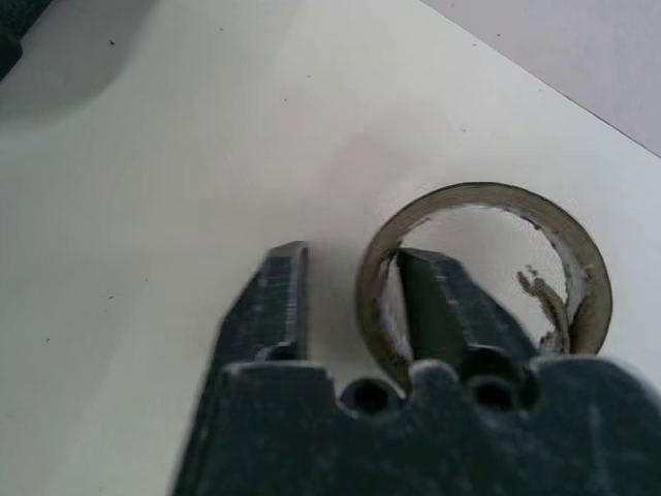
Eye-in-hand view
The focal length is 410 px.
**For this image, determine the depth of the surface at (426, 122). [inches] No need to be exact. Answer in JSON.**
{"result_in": 5}

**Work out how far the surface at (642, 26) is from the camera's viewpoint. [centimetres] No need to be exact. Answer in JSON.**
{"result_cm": 16}

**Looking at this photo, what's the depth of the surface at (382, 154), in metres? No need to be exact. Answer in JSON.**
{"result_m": 0.12}

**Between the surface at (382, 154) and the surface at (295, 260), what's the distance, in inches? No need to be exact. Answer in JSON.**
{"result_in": 2}

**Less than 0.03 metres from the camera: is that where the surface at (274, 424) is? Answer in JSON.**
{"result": false}

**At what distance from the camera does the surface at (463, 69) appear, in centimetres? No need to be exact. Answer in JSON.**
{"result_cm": 14}

